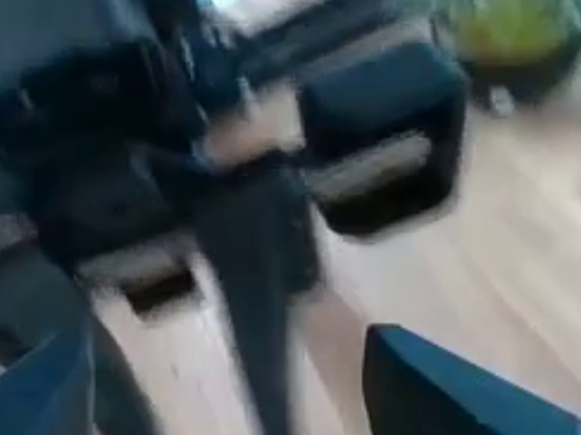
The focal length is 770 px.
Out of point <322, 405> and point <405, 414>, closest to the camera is point <405, 414>.
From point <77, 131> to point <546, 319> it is 33.6 centimetres.
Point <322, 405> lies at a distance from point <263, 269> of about 27.4 centimetres.
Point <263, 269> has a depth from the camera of 19.4 centimetres.
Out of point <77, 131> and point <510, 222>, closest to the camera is point <77, 131>.
